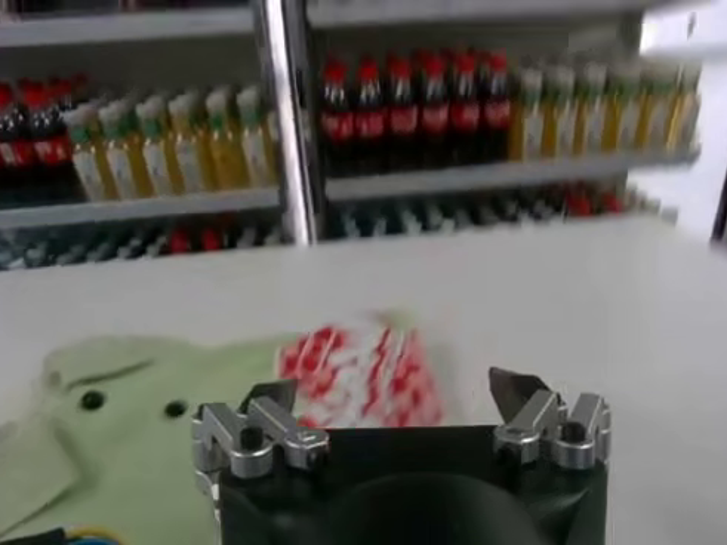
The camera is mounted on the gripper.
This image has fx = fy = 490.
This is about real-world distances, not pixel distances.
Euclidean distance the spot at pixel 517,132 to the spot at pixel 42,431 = 1.024 meters
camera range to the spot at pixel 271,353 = 0.396 meters
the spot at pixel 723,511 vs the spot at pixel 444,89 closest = The spot at pixel 723,511
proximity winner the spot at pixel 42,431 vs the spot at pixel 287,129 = The spot at pixel 42,431
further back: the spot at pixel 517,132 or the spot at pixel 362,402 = The spot at pixel 517,132
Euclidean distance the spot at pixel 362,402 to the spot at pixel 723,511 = 0.212 meters
